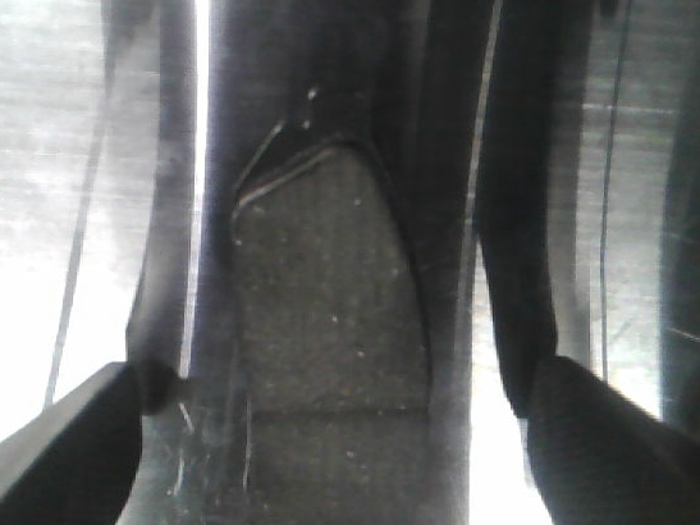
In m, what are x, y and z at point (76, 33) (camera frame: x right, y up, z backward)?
(-0.048, 0.040, -0.110)

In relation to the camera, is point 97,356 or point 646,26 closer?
point 646,26

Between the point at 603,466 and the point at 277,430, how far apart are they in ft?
0.198

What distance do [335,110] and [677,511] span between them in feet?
0.260

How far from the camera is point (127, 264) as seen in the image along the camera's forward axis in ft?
0.414

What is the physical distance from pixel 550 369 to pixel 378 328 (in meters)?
0.031

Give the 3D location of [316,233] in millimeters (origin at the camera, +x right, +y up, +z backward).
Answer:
(-6, 5, -112)

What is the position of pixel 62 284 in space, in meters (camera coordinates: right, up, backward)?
(-0.058, -0.005, -0.128)

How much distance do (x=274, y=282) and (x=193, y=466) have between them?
0.183 ft

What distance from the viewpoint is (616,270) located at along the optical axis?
0.128 metres

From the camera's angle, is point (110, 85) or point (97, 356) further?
point (97, 356)

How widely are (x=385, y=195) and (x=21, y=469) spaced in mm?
68

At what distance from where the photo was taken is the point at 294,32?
110mm

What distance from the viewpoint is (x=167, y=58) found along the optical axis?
111 mm

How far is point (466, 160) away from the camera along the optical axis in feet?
0.392

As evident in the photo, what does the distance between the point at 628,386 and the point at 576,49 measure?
71 mm

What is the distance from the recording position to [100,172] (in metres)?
0.119

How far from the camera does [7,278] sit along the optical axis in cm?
12.7

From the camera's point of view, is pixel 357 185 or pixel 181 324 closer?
pixel 357 185

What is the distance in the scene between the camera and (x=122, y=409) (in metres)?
0.109

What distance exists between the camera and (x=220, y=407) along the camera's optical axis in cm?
13.9
